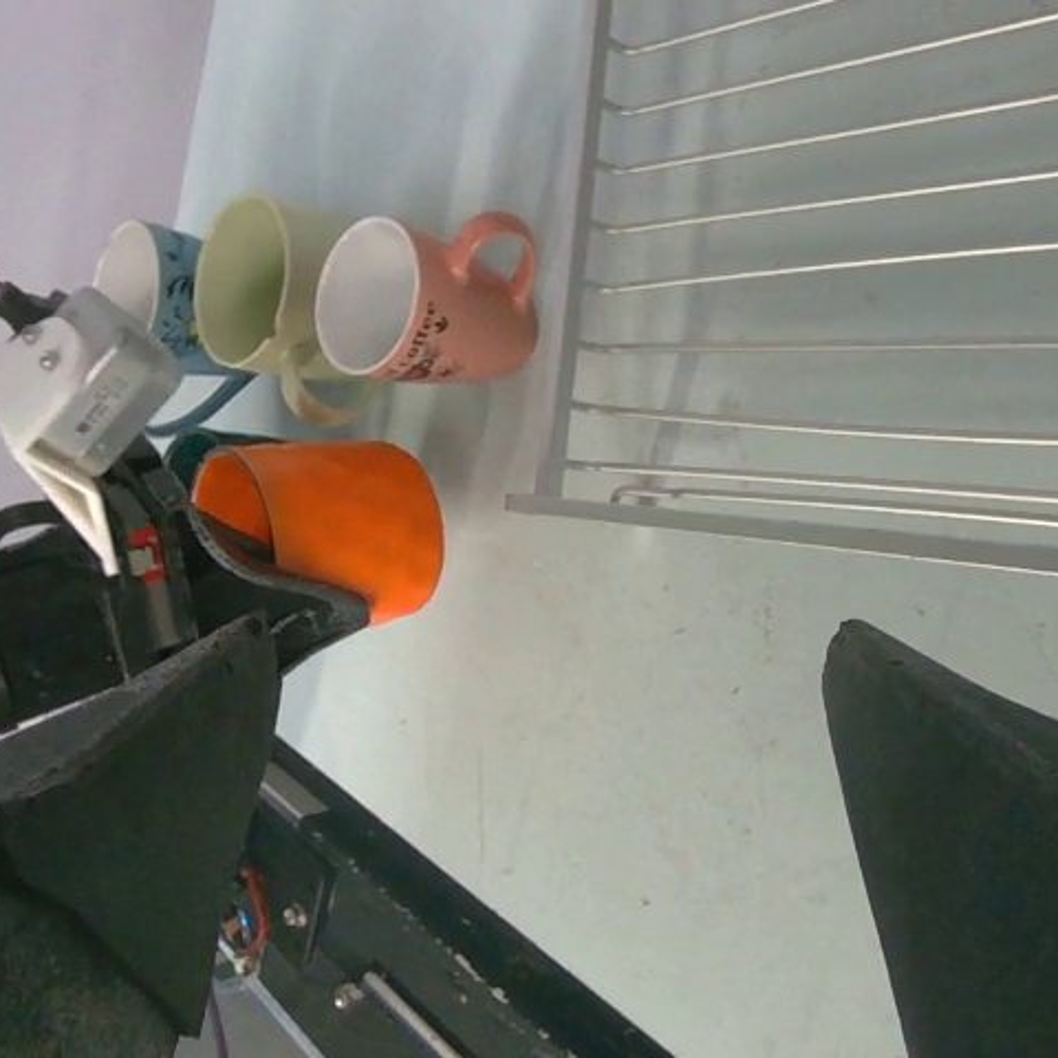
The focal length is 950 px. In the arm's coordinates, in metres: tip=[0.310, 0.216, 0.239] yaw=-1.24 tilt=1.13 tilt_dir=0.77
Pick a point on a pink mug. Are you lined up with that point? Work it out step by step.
Pink mug: at (424, 320)
Going straight down, the gripper lands at: (1000, 615)
Gap right in the picture: about -0.198 m
Gap up in the picture: about 0.120 m
Picture right, in the arm's axes = (cos(yaw), sin(yaw)) = (cos(-1.24), sin(-1.24)) = (0.325, -0.946)
Picture up, in the arm's axes = (-sin(yaw), cos(yaw)) = (0.946, 0.325)
Move = gap right * picture right + gap up * picture up = -0.198 * (0.325, -0.946) + 0.120 * (0.946, 0.325) = (0.049, 0.226) m
New position = tip + move = (0.310, 0.216) + (0.049, 0.226) = (0.359, 0.442) m
Length of the move = sqrt(0.049^2 + 0.226^2) = 0.231 m
Lined up (within 0.02 m)? 0.231 >= 0.02, so no
